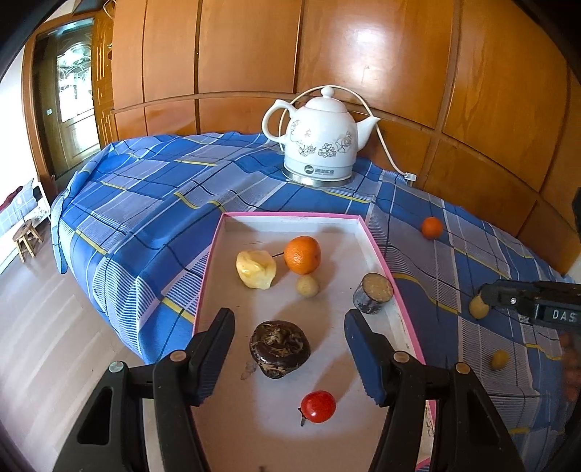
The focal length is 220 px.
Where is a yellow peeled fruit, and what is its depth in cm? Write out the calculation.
Position in the image: (255, 269)
Opposite edges: (236, 267), (276, 271)
Size in pixels = √((276 − 236)² + (271 − 267)²) = 40 px
Actual size ≈ 4.0 cm
Depth = focal length × actual size / size in pixels = 220 × 4.0 / 40 = 22.0 cm
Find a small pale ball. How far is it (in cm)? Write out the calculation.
Position in the image: (307, 285)
Opposite edges: (296, 288), (318, 284)
Size in pixels = √((318 − 296)² + (288 − 284)²) = 22 px
Actual size ≈ 2.2 cm
Depth = focal length × actual size / size in pixels = 220 × 2.2 / 22 = 22.0 cm
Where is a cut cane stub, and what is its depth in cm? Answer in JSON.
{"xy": [373, 293], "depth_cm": 20.2}
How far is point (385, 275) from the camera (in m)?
0.223
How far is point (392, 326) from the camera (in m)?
0.201
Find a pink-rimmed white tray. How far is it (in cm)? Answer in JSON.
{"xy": [377, 251], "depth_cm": 24.5}
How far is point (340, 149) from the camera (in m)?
0.368
